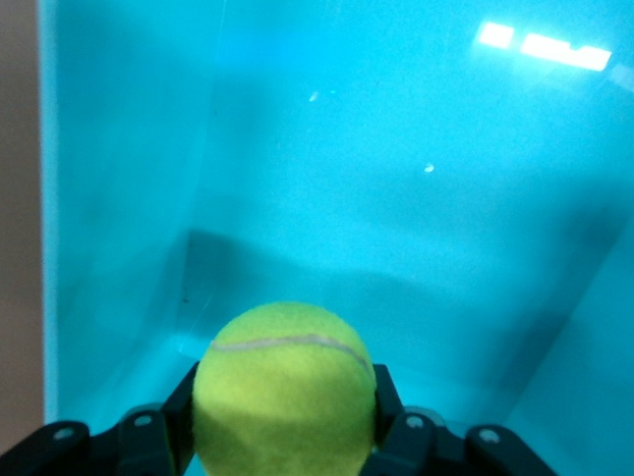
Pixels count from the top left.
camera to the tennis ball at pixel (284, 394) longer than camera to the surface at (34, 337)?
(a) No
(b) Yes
a
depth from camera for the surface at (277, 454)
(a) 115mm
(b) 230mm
a
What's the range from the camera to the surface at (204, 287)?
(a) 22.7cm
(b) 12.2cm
a
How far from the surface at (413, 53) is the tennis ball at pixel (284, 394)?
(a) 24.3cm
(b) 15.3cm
b
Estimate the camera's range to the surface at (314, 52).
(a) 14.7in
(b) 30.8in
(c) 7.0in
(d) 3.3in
c
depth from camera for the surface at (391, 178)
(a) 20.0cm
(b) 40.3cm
a
